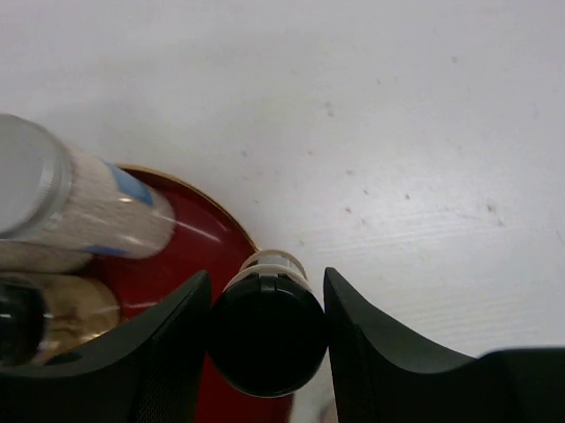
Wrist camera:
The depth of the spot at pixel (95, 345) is 83 millimetres.
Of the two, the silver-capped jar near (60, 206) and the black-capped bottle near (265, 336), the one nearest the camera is the black-capped bottle.
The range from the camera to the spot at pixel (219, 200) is 330 millimetres.
